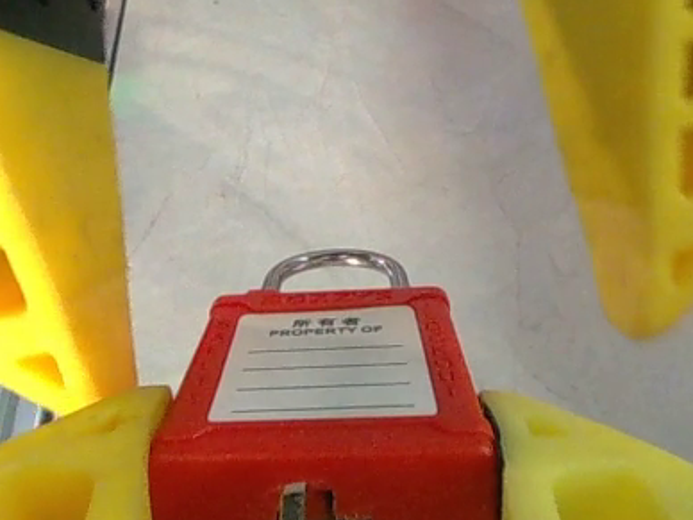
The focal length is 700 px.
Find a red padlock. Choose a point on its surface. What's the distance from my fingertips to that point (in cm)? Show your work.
Where the fingertips would meet: at (324, 435), depth ≈ 9.3 cm
Red padlock: at (327, 461), depth ≈ 7.4 cm
Ahead = object depth − fingertip depth = 7.4 − 9.3 = -1.9 cm
Right of the fingertips ≈ 0.0 cm
Down from the fingertips ≈ -0.4 cm
Straight-line distance = √(ahead² + right² + down²) = √((-1.9)² + 0.0² + (-0.4)²) = 1.9 cm
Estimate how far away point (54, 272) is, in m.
0.093
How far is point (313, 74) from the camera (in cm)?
47.2
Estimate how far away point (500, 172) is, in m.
0.422
